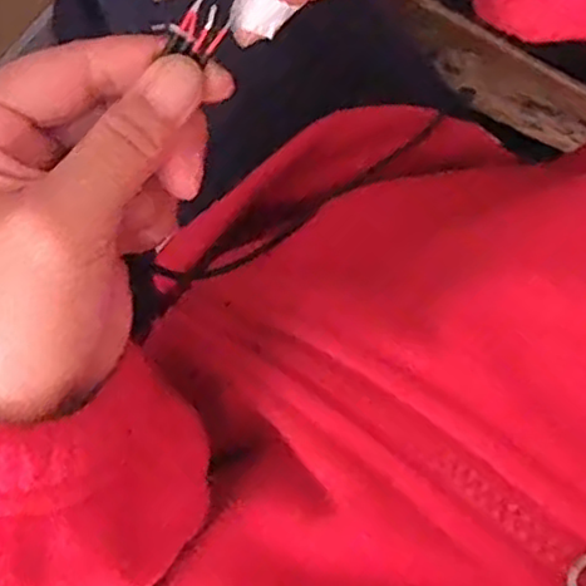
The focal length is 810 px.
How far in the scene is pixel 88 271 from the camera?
0.650 ft

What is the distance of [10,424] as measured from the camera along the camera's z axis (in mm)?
203

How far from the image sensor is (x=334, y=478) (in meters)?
0.234

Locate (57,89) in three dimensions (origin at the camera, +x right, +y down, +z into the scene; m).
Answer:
(-0.064, -0.055, 0.209)

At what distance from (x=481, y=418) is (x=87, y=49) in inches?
5.57

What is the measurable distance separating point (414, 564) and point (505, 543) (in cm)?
2.1

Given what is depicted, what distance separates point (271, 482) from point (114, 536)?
0.161ft

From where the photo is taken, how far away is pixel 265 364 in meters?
0.277

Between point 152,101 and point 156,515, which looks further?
point 156,515

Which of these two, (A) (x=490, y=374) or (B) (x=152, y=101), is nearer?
(B) (x=152, y=101)

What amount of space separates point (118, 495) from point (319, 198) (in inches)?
9.27

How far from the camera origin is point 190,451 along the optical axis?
0.820ft

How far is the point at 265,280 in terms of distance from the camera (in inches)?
12.44

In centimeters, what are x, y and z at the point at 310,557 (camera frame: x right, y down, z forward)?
(0.2, 6.5, 22.4)

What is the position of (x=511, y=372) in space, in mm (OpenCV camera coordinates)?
(54, 18, 229)

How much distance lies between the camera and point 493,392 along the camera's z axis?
0.228m

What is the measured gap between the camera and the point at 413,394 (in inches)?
9.32

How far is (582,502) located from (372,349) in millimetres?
66

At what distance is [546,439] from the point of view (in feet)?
0.714

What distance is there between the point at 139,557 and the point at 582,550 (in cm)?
10.7
